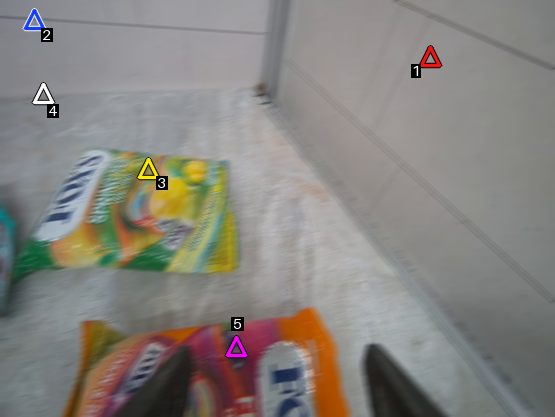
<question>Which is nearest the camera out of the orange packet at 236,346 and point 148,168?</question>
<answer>The orange packet at 236,346</answer>
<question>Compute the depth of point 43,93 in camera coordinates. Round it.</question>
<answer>14 inches</answer>
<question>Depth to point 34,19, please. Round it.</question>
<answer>12 inches</answer>
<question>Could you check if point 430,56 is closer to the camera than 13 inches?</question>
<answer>Yes</answer>
